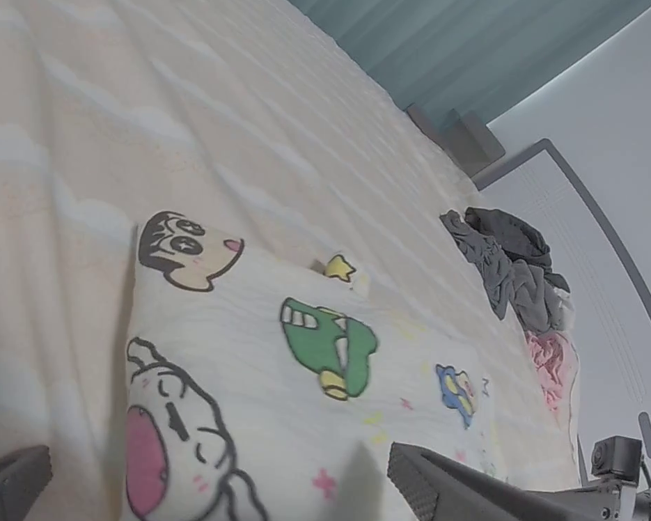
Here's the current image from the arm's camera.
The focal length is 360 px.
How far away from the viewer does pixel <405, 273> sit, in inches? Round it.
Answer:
15
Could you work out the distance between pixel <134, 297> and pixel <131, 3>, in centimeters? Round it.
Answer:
27
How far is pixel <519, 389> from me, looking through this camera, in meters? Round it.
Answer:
0.61
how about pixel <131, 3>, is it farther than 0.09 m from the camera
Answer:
yes
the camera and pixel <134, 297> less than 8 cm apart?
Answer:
no
